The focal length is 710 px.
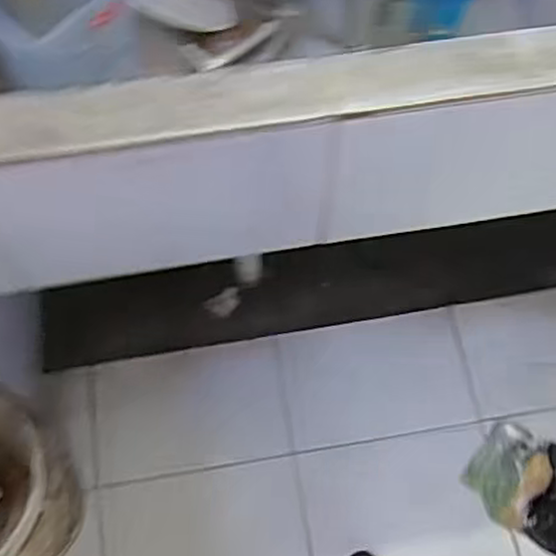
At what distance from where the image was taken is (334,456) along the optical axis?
149.2 centimetres

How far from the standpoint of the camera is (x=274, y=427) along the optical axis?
1.572 metres

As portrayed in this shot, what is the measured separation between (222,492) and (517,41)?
109.9 cm

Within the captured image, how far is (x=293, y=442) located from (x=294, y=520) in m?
0.165

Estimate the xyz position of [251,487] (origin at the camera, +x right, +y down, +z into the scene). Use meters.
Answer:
(-0.055, 0.440, 1.506)

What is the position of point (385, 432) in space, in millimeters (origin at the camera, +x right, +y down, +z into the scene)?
(240, 343, 1590)

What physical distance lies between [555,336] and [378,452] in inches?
24.05

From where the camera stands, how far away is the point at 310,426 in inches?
62.29

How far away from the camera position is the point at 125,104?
770 millimetres

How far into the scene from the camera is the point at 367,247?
6.107 ft

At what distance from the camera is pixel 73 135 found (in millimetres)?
750

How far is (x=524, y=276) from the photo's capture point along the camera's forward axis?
6.530 ft

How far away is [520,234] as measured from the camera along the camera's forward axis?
77.03 inches

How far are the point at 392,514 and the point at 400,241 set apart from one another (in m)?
0.734

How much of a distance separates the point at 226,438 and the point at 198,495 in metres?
0.132

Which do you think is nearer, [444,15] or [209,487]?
[444,15]

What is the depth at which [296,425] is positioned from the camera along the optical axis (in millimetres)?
1580

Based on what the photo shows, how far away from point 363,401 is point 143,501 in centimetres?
52.1

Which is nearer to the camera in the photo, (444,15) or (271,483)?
(444,15)

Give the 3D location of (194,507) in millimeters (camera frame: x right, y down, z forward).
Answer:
(-175, 485, 1518)
